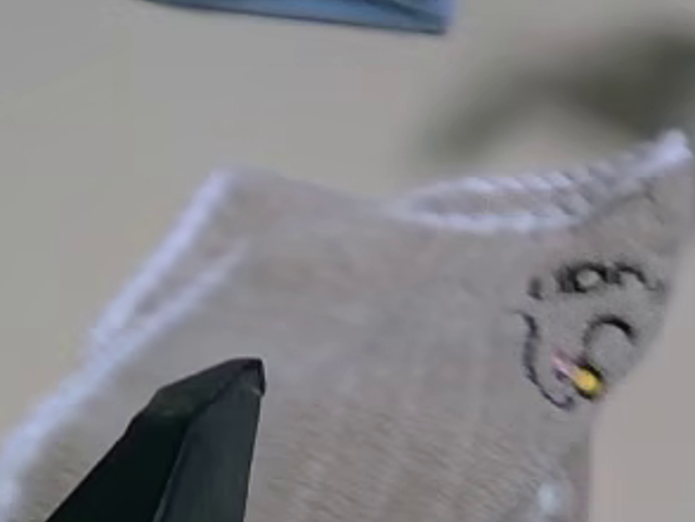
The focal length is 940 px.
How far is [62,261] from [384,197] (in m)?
0.113

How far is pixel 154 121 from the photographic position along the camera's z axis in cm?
37.7

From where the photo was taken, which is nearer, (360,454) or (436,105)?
(360,454)

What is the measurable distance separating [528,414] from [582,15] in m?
0.336

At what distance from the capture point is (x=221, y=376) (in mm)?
116

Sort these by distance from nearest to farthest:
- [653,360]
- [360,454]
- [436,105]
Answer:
1. [360,454]
2. [653,360]
3. [436,105]

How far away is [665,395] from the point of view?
0.275 m

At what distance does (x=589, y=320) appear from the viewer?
0.212 metres

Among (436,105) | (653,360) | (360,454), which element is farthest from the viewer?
(436,105)

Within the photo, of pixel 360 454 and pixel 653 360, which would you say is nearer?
pixel 360 454

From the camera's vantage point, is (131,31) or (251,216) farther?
(131,31)

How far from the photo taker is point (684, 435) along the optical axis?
0.263 metres

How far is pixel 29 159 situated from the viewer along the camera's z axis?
1.156 feet

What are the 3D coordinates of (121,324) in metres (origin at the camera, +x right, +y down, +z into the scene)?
(-0.062, 0.018, 0.265)

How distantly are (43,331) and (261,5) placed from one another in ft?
0.730

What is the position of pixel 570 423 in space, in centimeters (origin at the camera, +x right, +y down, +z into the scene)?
(4.8, 3.5, 19.7)

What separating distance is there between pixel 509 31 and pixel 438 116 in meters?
0.094

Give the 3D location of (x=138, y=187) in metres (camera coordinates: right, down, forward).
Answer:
(-0.074, -0.026, 0.343)

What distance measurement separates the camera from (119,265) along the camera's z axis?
1.012 ft

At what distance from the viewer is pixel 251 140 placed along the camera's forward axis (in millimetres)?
370

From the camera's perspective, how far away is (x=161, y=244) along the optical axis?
318 mm

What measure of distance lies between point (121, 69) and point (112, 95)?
0.073ft

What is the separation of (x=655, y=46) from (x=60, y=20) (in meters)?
0.284
